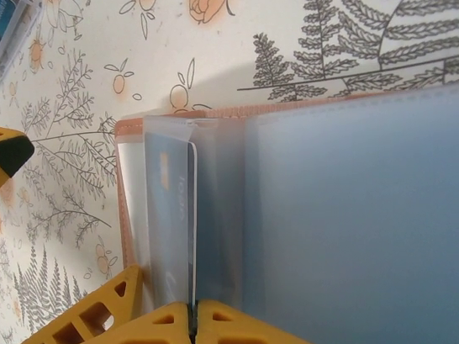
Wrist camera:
1. Would a 3 centimetres advance of the TCP along its approach vector fall short of the card @ (170, 217)? Reply YES or NO.
NO
2. Does the extended centerline of the gripper come within 1 centimetre of the card @ (170, 217)? Reply YES or NO.
NO
